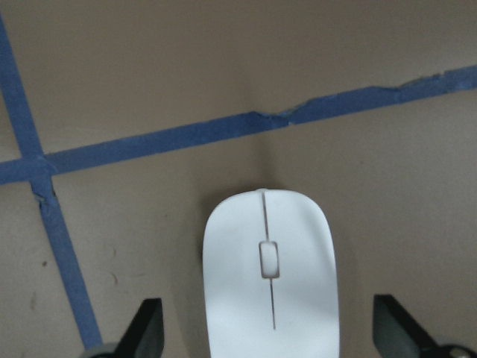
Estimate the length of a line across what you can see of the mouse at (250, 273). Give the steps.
Real span ≈ 5.6 cm
Edges: (203, 273), (335, 273)
Span in the image = 335 - 203 = 132 px
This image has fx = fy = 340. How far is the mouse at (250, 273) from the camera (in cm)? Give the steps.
Depth = focal length · real span / span in the image = 340 · 5.6 / 132 = 14.4 cm
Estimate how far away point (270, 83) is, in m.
0.152
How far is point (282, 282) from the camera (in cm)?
14.5
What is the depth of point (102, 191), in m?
0.159
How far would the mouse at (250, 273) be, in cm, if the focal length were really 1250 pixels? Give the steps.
Depth = focal length · real span / span in the image = 1250 · 5.6 / 132 = 53.0 cm
